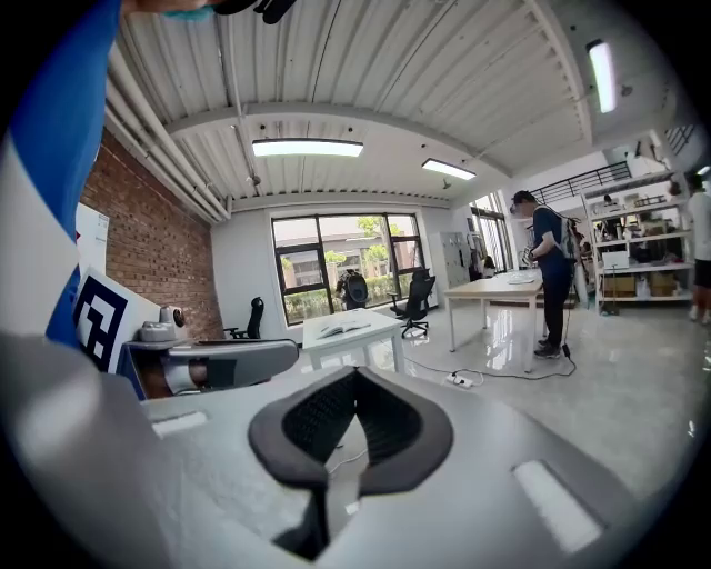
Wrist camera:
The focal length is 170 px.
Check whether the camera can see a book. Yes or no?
Yes.
